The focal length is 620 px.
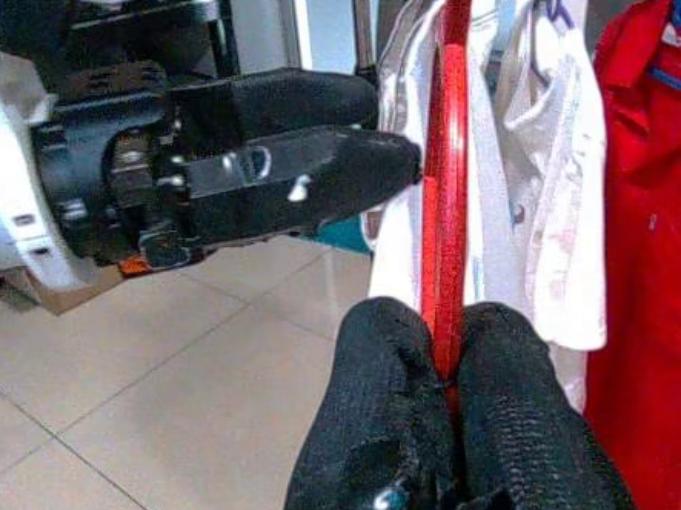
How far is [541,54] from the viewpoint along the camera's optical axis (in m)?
0.621

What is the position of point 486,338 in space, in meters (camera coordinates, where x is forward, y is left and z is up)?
(0.081, -0.019, -0.011)

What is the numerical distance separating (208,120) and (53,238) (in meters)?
0.059

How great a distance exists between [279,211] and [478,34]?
490mm

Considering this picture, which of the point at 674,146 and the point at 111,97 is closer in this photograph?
the point at 111,97

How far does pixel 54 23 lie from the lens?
175mm

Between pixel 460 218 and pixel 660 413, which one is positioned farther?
pixel 660 413

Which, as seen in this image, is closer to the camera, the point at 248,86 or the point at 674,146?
the point at 248,86

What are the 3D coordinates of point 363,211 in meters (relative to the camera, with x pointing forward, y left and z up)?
(0.178, -0.007, 0.012)

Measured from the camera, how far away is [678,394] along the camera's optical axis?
0.589 meters

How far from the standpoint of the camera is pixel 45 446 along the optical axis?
1.218 meters

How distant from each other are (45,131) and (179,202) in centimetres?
4.0

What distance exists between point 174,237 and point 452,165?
105 mm

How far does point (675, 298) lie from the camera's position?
573 mm

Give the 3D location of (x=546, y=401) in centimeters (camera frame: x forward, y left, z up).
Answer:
(6.9, -2.3, -1.7)

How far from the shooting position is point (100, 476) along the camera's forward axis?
1133mm

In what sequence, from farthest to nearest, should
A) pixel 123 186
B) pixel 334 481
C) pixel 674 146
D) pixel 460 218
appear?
pixel 674 146, pixel 123 186, pixel 460 218, pixel 334 481

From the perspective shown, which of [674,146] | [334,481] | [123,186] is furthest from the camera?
[674,146]

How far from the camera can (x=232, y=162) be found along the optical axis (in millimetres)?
168

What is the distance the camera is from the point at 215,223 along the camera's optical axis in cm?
17.0

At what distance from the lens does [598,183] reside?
51.3 cm

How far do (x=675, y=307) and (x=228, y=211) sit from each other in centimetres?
54.0
